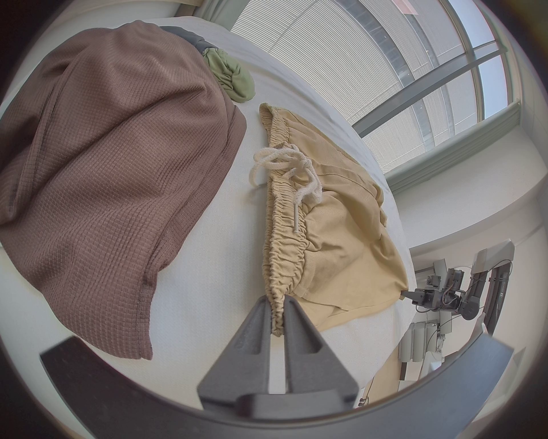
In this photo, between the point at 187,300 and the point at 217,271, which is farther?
the point at 217,271

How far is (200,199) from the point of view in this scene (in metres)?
0.12

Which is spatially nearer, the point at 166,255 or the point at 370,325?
the point at 166,255

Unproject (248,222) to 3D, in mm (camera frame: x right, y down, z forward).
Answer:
(-24, 3, 144)

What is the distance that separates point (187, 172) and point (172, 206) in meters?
0.04

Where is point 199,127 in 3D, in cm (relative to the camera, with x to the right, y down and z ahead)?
(-6.9, -8.5, 11.5)

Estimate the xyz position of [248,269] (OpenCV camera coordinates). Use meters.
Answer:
(-0.022, 0.044, 0.126)

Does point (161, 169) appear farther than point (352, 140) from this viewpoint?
No

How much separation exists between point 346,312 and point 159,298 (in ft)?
0.72

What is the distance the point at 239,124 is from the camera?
0.591 ft

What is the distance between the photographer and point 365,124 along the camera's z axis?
1101 millimetres

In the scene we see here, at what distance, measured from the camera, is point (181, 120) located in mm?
99

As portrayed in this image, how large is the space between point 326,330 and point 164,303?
17.7cm

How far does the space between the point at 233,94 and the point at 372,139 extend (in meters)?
1.56

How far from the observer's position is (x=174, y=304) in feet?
0.27

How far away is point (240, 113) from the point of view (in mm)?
189

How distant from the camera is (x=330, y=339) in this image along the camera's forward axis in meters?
0.15

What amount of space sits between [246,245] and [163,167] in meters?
0.10

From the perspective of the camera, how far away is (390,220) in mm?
582

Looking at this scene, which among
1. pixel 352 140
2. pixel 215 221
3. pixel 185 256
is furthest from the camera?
pixel 352 140

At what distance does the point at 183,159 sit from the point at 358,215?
0.777 ft

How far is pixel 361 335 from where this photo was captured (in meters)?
0.18

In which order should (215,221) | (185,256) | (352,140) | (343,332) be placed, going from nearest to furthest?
(185,256) → (215,221) → (343,332) → (352,140)
